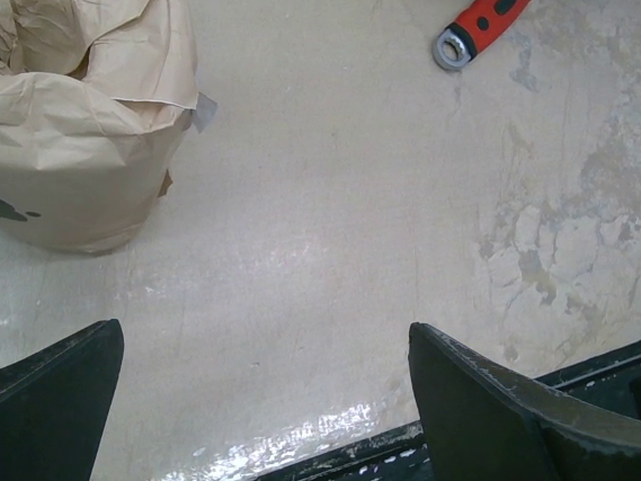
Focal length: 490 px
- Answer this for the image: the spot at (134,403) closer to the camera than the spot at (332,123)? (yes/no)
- Yes.
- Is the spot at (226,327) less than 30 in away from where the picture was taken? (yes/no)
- Yes.
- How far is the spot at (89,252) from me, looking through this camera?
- Roughly 10.3 in from the viewpoint.
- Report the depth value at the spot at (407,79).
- Somewhere near 15.2 in.
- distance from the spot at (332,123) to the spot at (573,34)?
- About 11.7 in apart.
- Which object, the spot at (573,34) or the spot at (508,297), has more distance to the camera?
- The spot at (573,34) is farther.
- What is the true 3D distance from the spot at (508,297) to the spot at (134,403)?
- Approximately 11.2 in.
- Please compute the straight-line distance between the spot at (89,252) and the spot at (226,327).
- It comes to 3.5 in.
